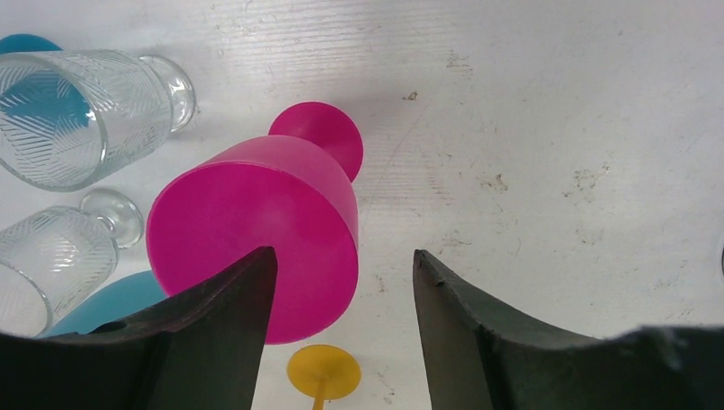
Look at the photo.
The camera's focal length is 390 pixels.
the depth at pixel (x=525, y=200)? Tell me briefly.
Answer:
Estimated at 31.1 cm.
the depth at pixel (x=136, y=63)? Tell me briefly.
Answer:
Estimated at 22.8 cm.
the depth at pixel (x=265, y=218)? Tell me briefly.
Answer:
Estimated at 14.5 cm.
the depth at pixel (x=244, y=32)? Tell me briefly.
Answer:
Estimated at 27.1 cm.
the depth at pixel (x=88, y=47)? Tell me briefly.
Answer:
Estimated at 27.9 cm.
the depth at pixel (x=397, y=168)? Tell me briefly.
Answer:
Estimated at 30.5 cm.
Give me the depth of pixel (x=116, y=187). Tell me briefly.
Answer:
Pixel (x=116, y=187) sits about 32.4 cm away.
